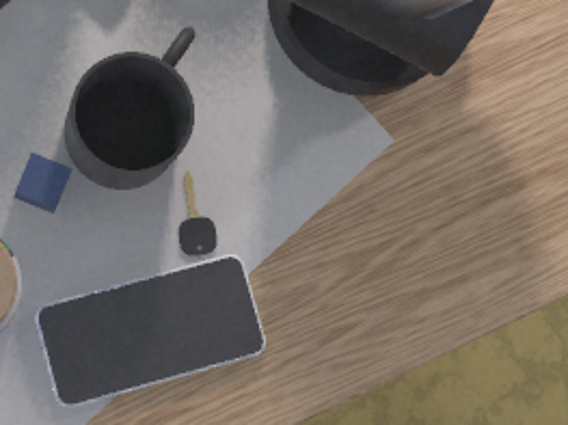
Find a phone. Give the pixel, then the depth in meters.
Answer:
(150, 331), 1.027 meters

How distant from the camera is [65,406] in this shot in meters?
1.012

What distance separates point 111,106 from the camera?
1.042 meters

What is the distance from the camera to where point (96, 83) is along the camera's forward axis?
3.382 ft

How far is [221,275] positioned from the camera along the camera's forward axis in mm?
1040

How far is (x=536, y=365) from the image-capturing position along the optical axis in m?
1.850

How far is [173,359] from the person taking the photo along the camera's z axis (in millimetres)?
1028

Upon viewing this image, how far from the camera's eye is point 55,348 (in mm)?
1014

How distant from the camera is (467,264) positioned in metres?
1.083
